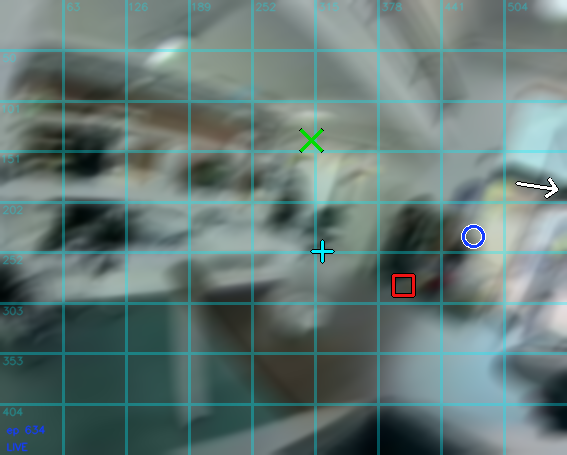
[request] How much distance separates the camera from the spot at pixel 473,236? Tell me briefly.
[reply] Approximately 11.8 ft.
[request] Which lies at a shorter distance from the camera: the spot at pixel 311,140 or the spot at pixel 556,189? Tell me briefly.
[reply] The spot at pixel 556,189 is the nearer one.
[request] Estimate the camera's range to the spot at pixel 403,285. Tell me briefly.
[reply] About 12.0 ft from the camera.
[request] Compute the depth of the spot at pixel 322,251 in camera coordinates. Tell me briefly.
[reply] It's 16.3 ft away.
